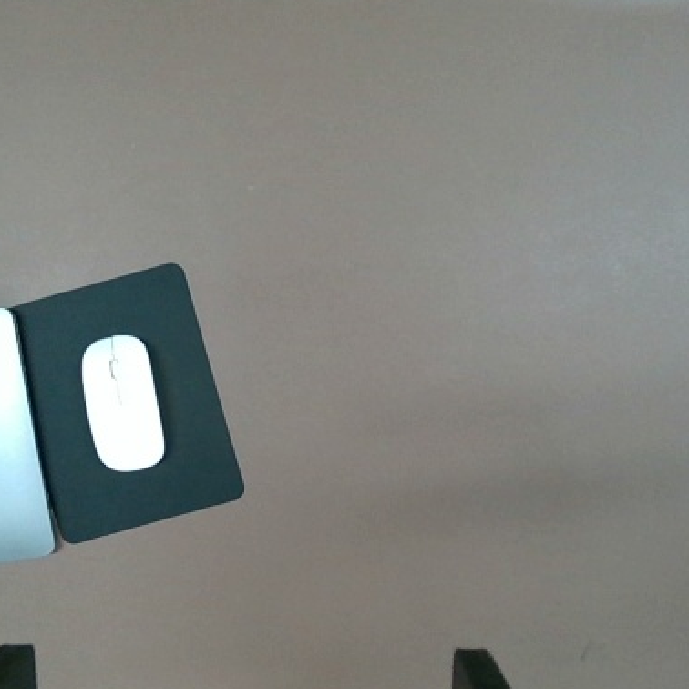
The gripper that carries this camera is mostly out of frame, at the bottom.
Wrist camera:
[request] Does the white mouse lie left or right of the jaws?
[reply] left
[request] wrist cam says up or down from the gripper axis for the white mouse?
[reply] up
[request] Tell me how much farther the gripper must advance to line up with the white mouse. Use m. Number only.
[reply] 0.424
